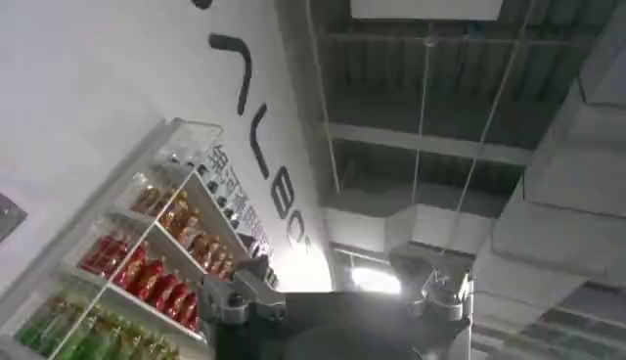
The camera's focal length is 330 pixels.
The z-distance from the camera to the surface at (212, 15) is 6.5 feet.
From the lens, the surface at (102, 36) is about 4.6 feet away.
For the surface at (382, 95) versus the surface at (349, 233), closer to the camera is the surface at (382, 95).
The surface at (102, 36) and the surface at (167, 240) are 3.1 feet apart.
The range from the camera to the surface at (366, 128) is 12.2 feet.
